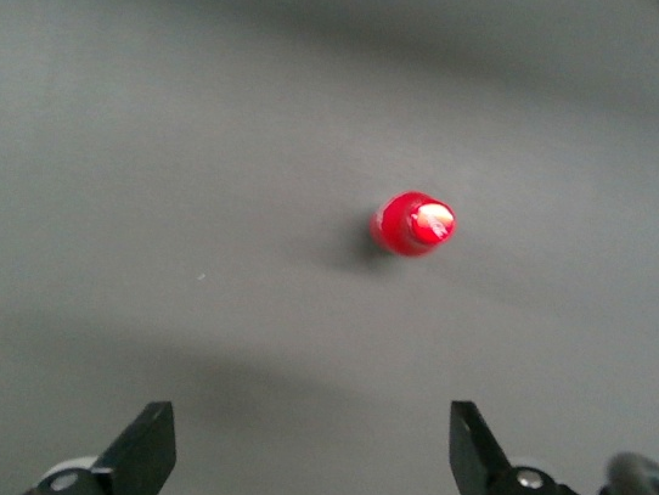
point x=471, y=170 distance from viewpoint (metres) ... 0.467
range to point x=338, y=406 (metres) ... 0.469
distance between point x=333, y=83 and point x=258, y=444 (metres) ... 0.368
3D distance between point x=471, y=170 and point x=338, y=406 (metres) ... 0.271
